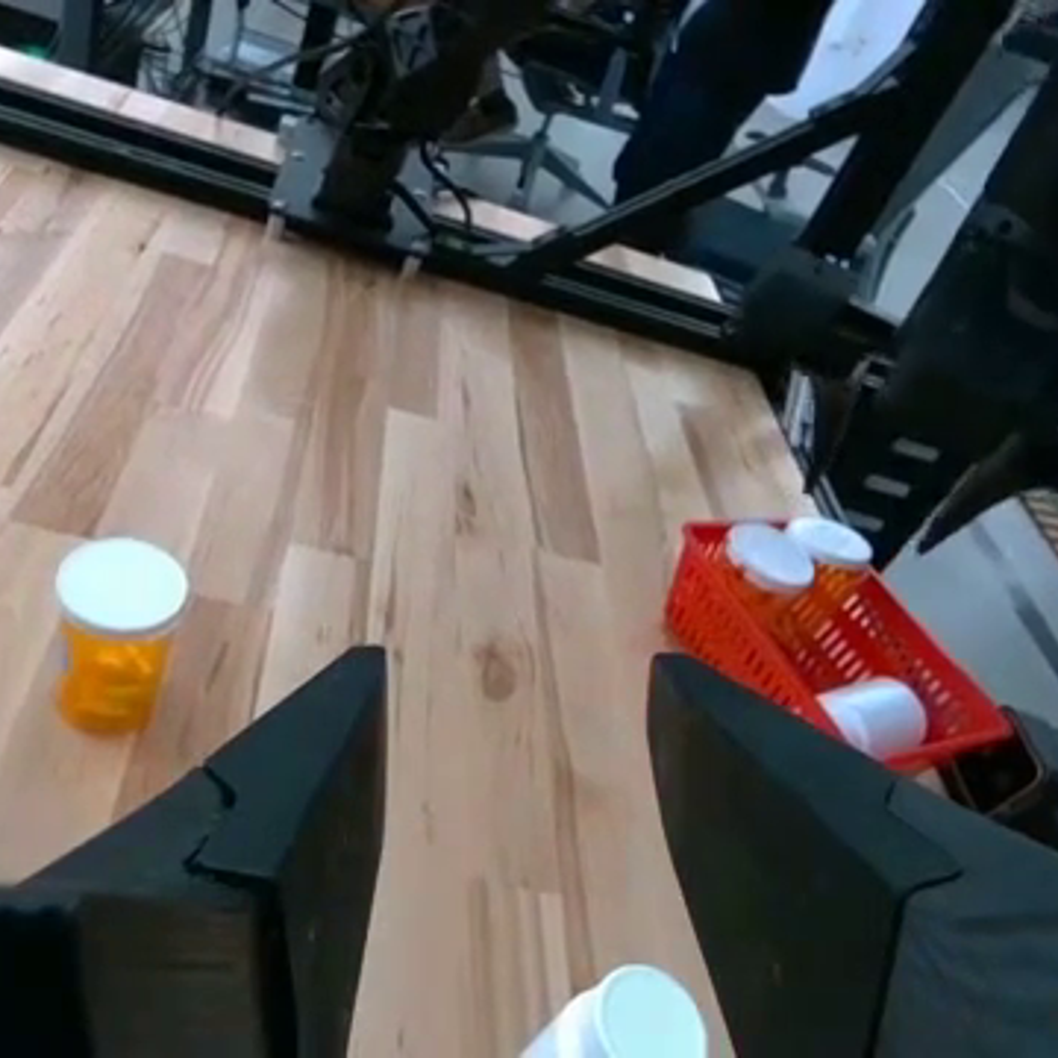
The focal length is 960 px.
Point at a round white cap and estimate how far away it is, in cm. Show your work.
Pixel: (121, 583)
Edges: (57, 587), (186, 587)
Size in pixels = 186 − 57 = 129 px
True size ≈ 4.4 cm
Distance from the camera = focal length × true size ÷ size in pixels = 960 × 4.4 ÷ 129 = 32.7 cm
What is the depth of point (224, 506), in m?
0.483
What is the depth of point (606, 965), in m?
0.363
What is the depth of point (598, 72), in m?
2.565
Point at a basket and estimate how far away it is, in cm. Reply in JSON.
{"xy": [865, 642], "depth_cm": 51.0}
